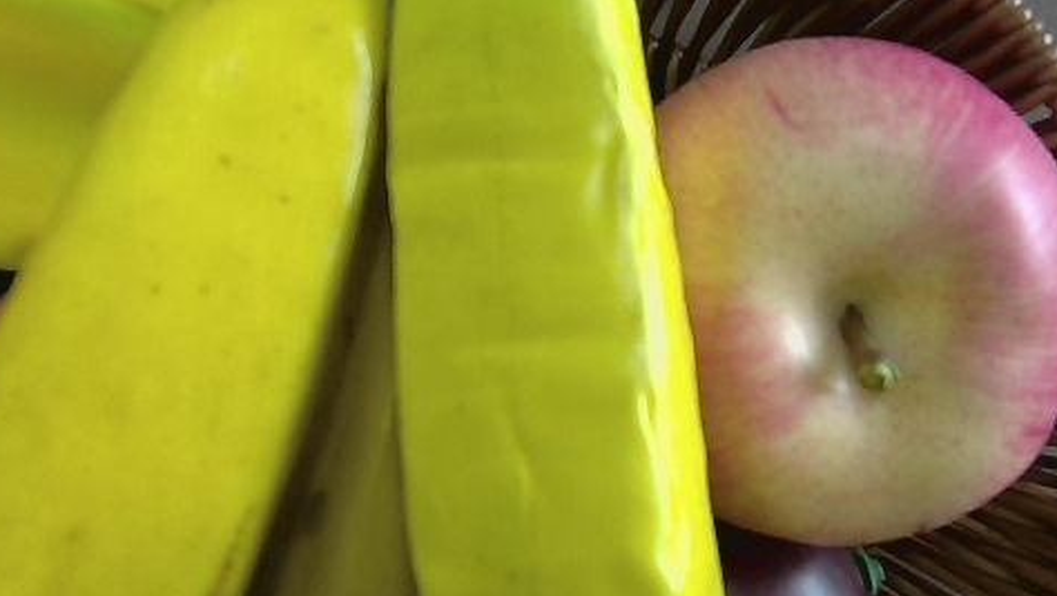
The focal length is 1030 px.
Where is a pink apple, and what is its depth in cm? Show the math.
Position in the image: (884, 235)
Edges: (848, 39), (922, 529)
Size in the image = sqrt((922 - 848)**2 + (529 - 39)**2) = 496 px
Real size ~ 7.5 cm
Distance from the camera = focal length * real size / size in the image = 1030 * 7.5 / 496 = 15.6 cm
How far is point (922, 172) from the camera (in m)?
0.143
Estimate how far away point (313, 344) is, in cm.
11.8
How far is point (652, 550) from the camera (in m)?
0.101
